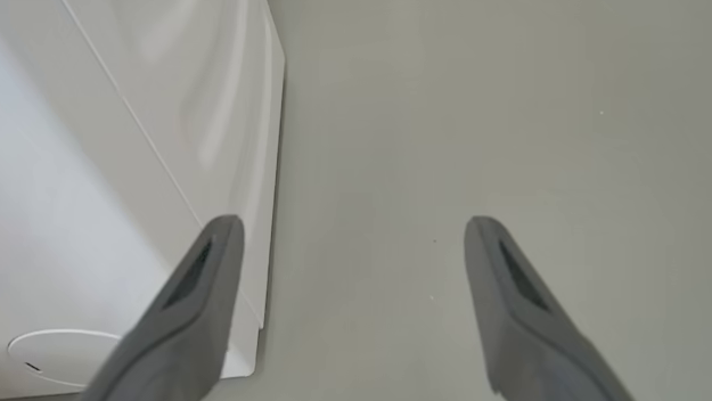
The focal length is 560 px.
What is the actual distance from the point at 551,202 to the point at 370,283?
0.603 feet

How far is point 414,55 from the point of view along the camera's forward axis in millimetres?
690

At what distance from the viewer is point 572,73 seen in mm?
623

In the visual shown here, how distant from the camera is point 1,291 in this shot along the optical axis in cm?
33.0

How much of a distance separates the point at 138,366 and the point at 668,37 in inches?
27.99

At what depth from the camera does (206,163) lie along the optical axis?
15.44 inches

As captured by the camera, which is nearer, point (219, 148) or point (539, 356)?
point (539, 356)

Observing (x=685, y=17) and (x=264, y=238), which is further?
(x=685, y=17)

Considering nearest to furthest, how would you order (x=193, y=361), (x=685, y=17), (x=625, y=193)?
(x=193, y=361) < (x=625, y=193) < (x=685, y=17)

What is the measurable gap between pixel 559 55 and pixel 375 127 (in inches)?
9.20

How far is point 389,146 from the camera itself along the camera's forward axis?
604 millimetres

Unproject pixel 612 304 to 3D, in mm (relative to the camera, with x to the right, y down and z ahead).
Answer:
(202, 82, 458)

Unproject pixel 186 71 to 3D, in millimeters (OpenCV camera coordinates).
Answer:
(-116, -87, 369)

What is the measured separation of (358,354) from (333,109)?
0.298 meters

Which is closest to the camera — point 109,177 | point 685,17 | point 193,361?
point 193,361

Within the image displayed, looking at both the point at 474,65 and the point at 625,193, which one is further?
the point at 474,65

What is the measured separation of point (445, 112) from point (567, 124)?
0.415 feet

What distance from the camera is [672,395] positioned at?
1.349ft

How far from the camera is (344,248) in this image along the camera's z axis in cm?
53.4

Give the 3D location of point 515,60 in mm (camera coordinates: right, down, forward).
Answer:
(188, -164, 652)

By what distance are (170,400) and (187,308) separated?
1.3 cm

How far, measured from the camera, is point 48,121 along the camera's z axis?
22.9cm

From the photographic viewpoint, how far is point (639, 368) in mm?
426
